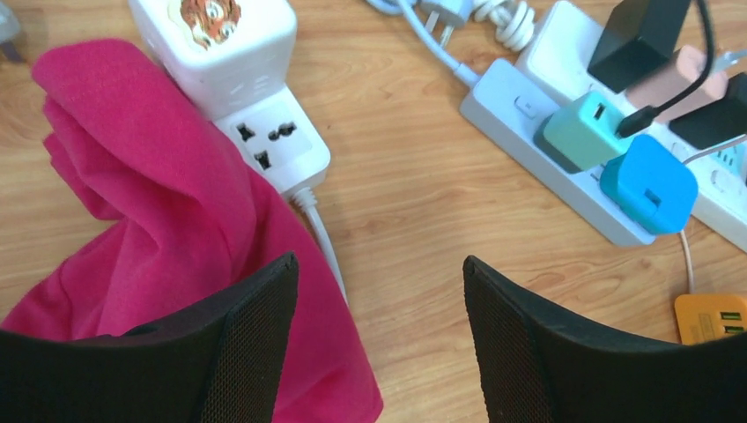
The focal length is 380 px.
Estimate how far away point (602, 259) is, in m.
0.294
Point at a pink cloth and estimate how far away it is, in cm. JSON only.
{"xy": [157, 174], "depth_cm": 15.0}
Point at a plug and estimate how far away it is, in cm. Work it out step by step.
Location: (577, 138)
Endpoints: (565, 105), (600, 164)
Apparent size = sqrt((600 - 565)^2 + (164 - 105)^2) = 69 px
Physical size ≈ 4.4 cm
Distance = focal length * physical size / apparent size = 380 * 4.4 / 69 = 24.2 cm
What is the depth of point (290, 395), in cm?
16.5
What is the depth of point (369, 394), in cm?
19.4
